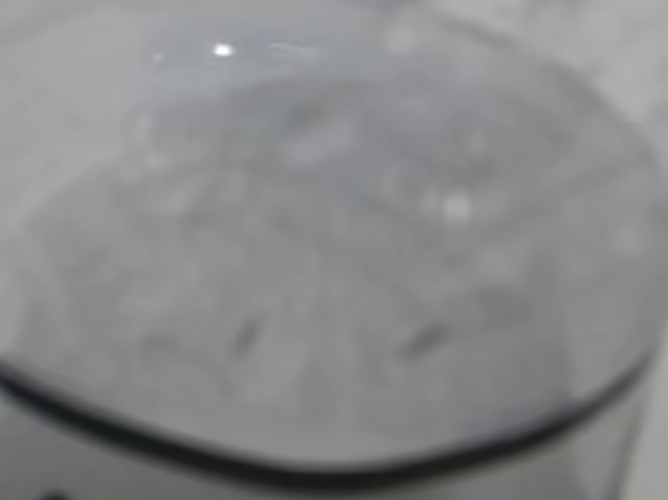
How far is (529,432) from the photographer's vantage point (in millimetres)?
250

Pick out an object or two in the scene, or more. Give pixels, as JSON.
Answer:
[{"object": "bottle", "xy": [280, 142]}, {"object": "water", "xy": [280, 258]}]

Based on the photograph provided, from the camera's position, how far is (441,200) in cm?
31.6

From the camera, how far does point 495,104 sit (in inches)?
14.15

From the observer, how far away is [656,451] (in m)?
0.245

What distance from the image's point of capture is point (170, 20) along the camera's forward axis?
33.8 centimetres

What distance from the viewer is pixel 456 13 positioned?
0.402m

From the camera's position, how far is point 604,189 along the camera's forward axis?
0.326 metres
